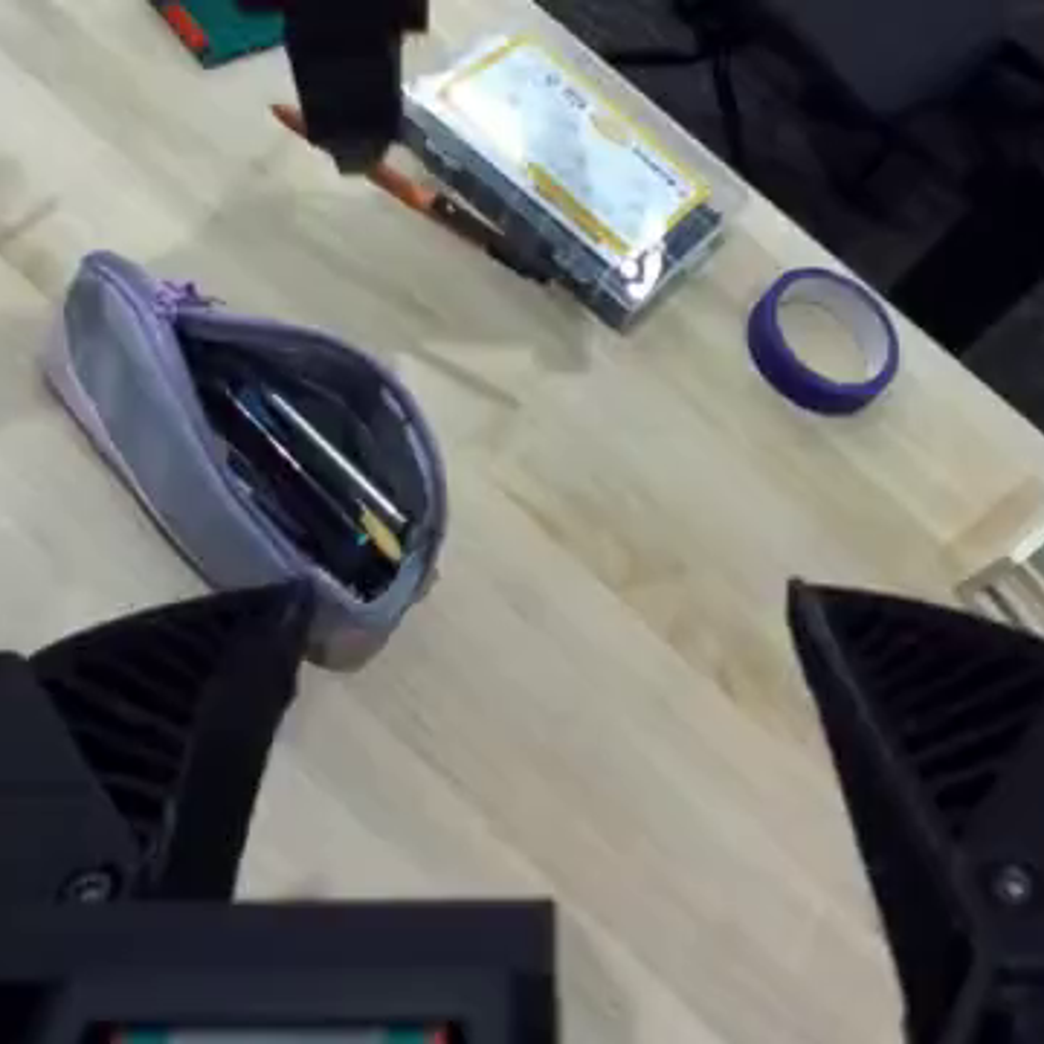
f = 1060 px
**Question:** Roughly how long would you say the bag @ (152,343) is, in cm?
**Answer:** 21.0 cm

